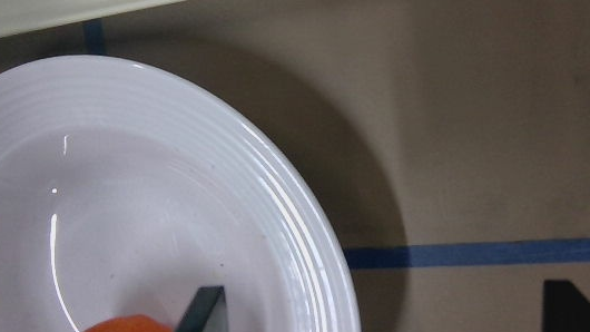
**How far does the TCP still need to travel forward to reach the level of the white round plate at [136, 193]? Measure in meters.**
0.080 m

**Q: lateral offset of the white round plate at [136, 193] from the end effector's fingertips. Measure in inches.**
4.3 in to the left

